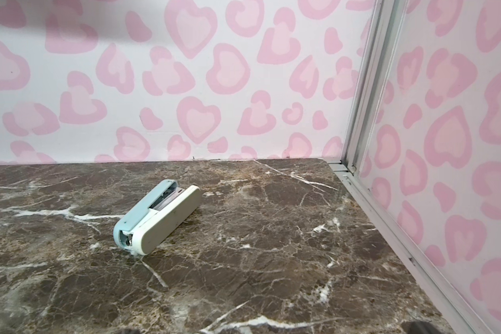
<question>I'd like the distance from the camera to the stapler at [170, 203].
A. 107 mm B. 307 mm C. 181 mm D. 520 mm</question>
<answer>B.</answer>
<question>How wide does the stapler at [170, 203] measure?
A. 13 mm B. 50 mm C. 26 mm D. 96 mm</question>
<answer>B.</answer>
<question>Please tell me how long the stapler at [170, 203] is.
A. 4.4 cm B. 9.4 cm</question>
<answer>B.</answer>
